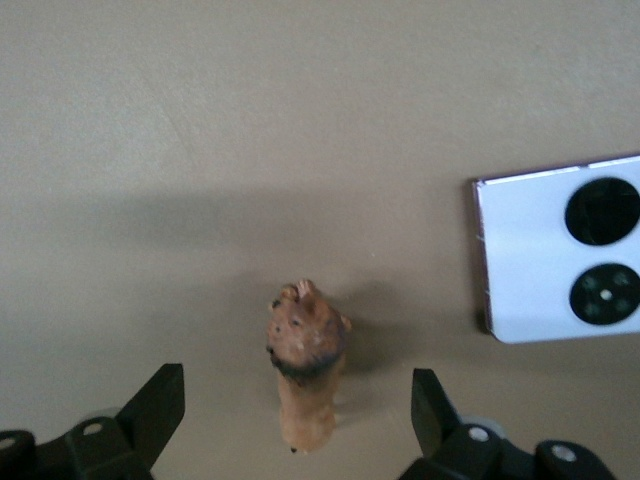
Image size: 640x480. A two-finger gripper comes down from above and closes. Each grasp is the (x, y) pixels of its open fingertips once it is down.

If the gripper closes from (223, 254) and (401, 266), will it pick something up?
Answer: No

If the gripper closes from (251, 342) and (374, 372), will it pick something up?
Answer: Yes

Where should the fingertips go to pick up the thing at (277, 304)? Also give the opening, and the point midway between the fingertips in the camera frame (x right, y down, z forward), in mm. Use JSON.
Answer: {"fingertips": [[260, 360], [365, 369]], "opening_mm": 50, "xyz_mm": [-5, 56, 181]}

